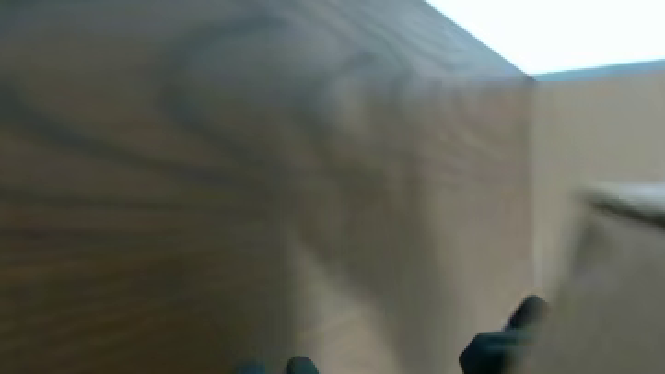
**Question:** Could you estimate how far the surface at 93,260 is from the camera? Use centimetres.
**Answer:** That's 19.4cm.

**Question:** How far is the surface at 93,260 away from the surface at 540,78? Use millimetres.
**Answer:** About 817mm, straight-line.

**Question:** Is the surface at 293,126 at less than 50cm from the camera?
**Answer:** Yes

